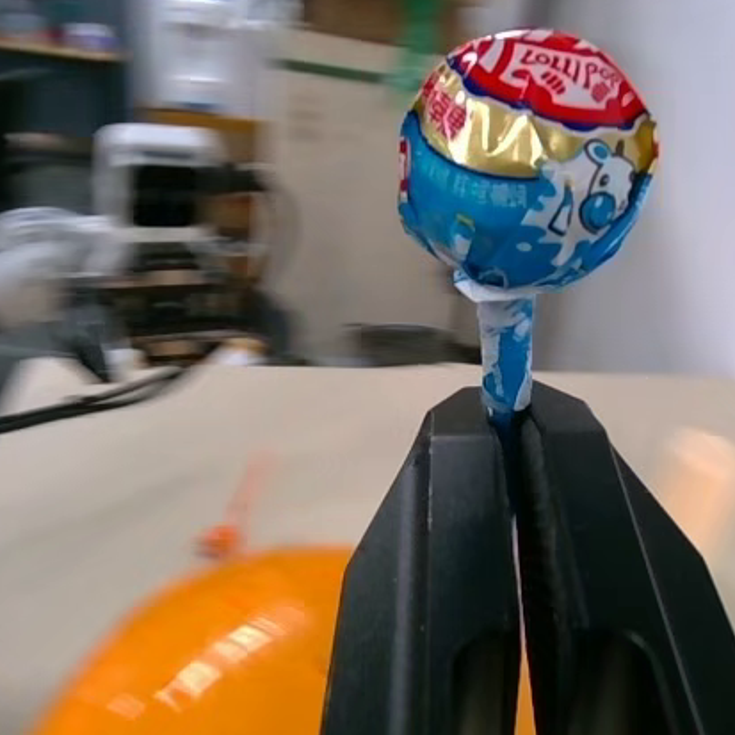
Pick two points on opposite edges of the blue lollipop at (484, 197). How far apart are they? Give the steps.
Physical span ≈ 2.8 cm
Endpoints: (399, 147), (599, 266)
Apparent span = √((599 − 399)² + (266 − 147)²) = 233 px
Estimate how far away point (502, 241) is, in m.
0.08
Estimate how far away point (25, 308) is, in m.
0.34
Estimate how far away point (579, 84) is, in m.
0.08
